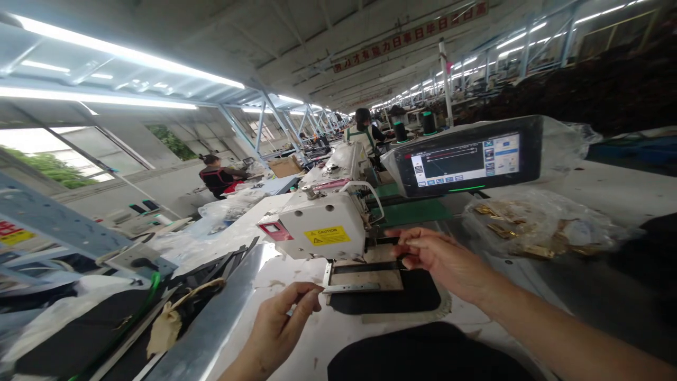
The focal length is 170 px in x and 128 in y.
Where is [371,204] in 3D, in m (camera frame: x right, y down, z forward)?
(0.100, 0.056, 0.573)

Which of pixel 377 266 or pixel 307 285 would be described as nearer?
pixel 307 285

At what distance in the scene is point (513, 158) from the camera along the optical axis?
279 mm

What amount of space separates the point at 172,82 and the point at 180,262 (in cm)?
189.5

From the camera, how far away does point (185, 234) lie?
3.512 ft

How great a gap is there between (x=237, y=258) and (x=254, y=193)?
88.8cm

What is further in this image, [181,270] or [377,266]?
[181,270]

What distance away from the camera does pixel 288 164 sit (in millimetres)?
1960

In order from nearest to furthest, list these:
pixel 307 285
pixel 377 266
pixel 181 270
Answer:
pixel 307 285, pixel 377 266, pixel 181 270

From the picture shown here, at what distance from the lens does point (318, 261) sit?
435mm

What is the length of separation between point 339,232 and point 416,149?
0.753 feet

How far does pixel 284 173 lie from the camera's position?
6.690ft

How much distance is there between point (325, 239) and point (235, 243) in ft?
2.031

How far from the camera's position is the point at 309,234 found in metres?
0.256

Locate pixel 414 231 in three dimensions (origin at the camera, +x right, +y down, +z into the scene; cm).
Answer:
(10.5, 7.5, 24.4)

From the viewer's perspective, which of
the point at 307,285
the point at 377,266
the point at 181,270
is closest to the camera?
the point at 307,285

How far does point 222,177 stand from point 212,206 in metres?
1.637

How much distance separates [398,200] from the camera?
551mm

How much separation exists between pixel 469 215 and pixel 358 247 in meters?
0.311

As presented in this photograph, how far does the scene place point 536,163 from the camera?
0.273 m

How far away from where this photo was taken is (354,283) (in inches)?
13.24

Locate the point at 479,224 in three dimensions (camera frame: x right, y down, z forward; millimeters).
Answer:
(307, 97, 377)
